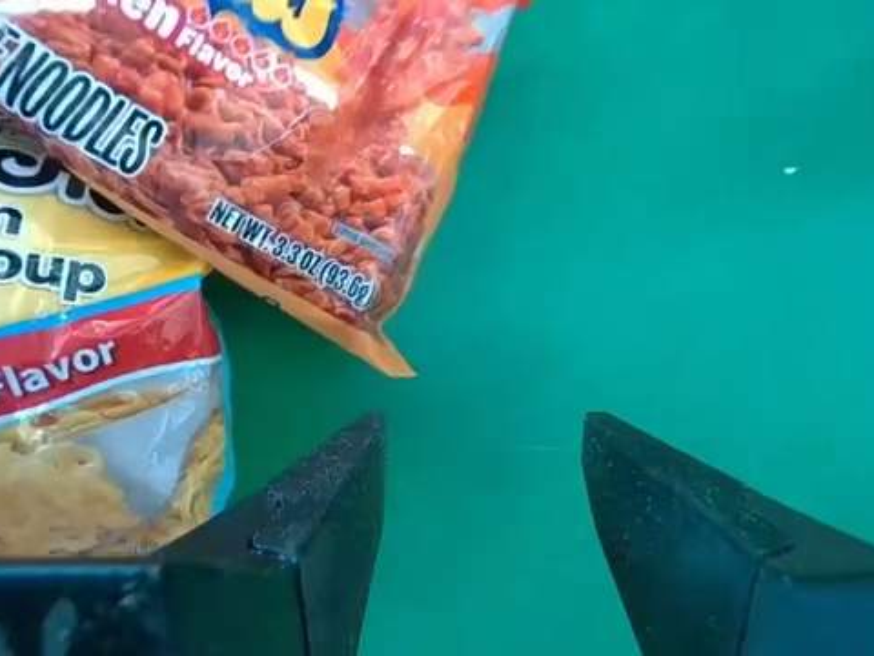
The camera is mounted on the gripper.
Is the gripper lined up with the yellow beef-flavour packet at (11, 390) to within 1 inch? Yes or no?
no

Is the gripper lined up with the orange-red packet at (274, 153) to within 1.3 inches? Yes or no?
no

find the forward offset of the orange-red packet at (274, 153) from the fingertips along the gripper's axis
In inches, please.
1.4

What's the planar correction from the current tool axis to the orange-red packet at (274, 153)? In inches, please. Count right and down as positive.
[-1.7, -1.9]

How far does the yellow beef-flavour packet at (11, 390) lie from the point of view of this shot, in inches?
4.3

